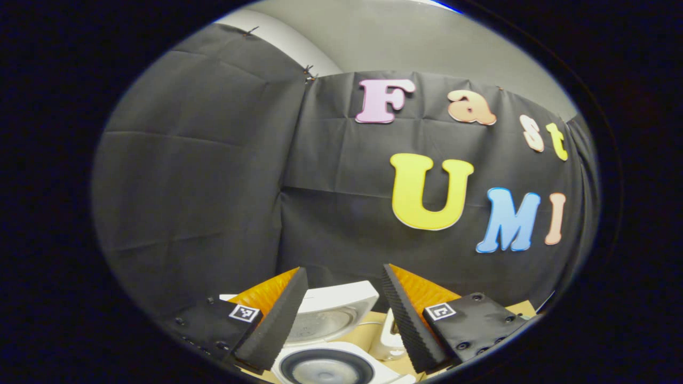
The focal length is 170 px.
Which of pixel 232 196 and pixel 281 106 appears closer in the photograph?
pixel 232 196

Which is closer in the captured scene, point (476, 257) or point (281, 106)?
point (476, 257)

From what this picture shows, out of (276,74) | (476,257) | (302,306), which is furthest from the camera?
(276,74)

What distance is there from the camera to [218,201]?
545mm

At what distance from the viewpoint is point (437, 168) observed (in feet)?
2.082

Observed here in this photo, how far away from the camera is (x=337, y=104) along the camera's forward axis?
80.5cm

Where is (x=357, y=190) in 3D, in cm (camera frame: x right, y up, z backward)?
(6.8, 2.3, -73.5)

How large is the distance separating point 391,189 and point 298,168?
460 millimetres

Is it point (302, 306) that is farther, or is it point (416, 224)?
point (416, 224)

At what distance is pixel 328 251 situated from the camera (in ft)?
2.497

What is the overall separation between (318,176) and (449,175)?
59.3 centimetres

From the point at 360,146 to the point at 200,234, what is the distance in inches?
31.96

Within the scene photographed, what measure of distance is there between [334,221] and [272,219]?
311 millimetres

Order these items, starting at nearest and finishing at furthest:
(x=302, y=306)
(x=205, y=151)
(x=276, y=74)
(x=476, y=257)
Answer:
(x=302, y=306), (x=205, y=151), (x=476, y=257), (x=276, y=74)

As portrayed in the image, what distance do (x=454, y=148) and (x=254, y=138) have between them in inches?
34.99

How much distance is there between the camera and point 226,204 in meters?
0.576

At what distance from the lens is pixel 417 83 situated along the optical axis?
2.171ft

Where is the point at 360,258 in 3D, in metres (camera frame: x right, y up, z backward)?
(0.082, -0.328, -0.714)

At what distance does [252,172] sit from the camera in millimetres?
665

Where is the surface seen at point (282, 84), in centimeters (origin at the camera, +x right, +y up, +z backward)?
(-32.6, 68.2, -69.5)

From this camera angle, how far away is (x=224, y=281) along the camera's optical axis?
1.760ft

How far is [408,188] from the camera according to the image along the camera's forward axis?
665 millimetres

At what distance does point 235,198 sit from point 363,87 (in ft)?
3.007
